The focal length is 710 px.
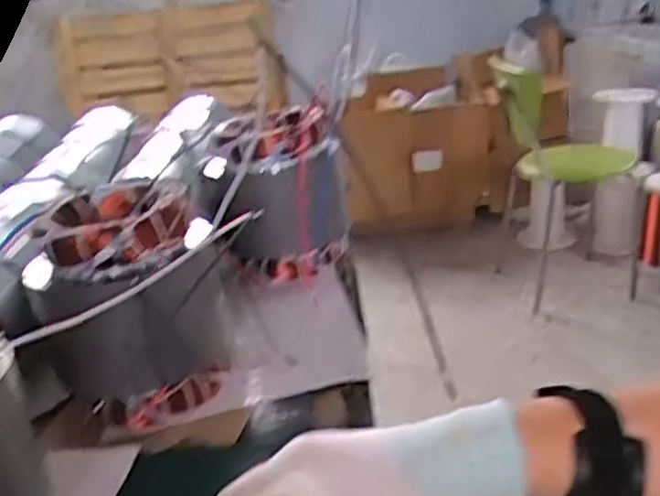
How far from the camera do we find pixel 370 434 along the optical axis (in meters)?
0.37

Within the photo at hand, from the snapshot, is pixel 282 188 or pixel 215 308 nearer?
pixel 215 308

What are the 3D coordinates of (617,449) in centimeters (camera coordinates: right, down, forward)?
(14.4, 10.1, 35.3)

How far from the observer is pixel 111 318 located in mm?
575

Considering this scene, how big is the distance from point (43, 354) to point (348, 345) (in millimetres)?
280

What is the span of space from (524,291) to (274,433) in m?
2.26

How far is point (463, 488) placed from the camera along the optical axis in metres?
0.35

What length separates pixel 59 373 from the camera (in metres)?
0.61

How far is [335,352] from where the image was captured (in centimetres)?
69.3

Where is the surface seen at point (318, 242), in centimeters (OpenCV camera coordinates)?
(-1.4, -0.7, 85.6)

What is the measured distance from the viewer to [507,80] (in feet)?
8.68

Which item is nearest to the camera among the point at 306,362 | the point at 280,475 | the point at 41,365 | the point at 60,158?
the point at 280,475

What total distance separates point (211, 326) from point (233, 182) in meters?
0.22

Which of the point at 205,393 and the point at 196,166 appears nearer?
the point at 205,393

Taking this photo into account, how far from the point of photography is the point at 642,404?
1.209 feet

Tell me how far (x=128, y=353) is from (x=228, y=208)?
0.930 feet

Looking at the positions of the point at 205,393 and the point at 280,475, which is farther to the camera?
the point at 205,393

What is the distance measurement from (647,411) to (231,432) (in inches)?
12.94

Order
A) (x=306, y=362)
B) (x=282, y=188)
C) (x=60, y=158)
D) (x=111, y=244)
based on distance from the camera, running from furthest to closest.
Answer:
(x=60, y=158) > (x=282, y=188) > (x=306, y=362) > (x=111, y=244)

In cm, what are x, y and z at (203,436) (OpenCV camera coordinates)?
(-10.2, 15.1, 56.7)

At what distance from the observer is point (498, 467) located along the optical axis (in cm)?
35.1

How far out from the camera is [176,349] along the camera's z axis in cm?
57.7
